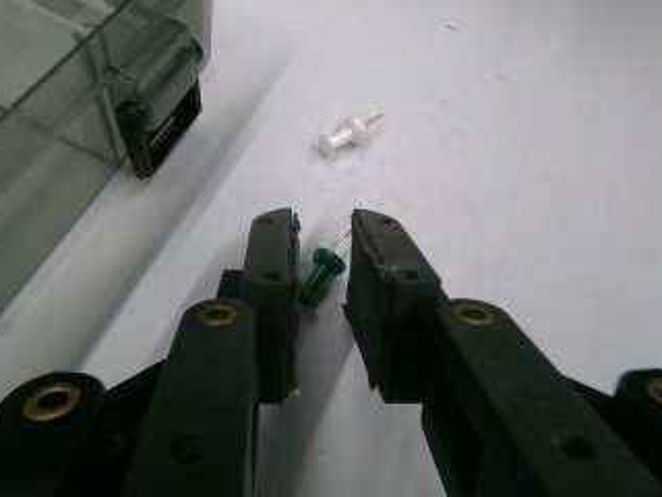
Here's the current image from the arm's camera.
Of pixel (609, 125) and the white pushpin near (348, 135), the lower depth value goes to the white pushpin near (348, 135).
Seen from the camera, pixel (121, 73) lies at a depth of 0.084 m.
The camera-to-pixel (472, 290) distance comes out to 0.121 m.
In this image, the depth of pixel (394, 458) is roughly 0.097 m.
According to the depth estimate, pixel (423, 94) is 0.153 m from the camera.
